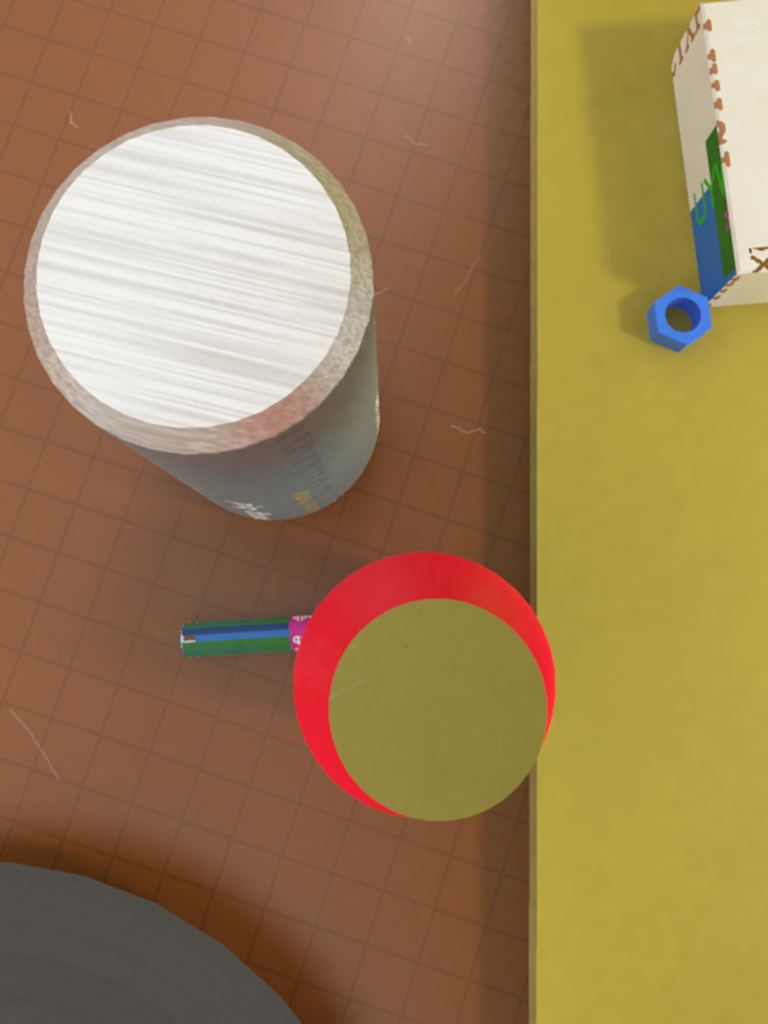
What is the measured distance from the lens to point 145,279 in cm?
16.4

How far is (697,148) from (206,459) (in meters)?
0.189

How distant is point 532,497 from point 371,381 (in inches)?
3.51

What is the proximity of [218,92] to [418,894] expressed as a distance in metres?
0.266

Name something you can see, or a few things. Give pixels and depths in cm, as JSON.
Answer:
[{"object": "bottle", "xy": [425, 686], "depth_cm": 12.3}, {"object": "nut", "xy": [687, 304], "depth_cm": 27.0}]

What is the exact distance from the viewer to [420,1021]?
0.264m

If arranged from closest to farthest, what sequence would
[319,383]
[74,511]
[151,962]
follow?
[319,383] → [151,962] → [74,511]

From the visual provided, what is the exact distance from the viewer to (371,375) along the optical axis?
20.3 cm

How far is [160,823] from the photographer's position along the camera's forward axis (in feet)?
0.889

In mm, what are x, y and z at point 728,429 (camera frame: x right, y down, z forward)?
(104, -25, 270)

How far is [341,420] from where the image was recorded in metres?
0.193

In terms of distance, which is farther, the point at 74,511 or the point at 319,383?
the point at 74,511

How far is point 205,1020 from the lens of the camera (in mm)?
250

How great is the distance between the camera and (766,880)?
25.5cm

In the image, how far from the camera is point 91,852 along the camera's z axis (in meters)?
0.270

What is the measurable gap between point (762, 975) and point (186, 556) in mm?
208

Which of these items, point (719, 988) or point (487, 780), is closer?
point (487, 780)

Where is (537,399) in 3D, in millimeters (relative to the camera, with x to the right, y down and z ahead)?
(47, -34, 272)
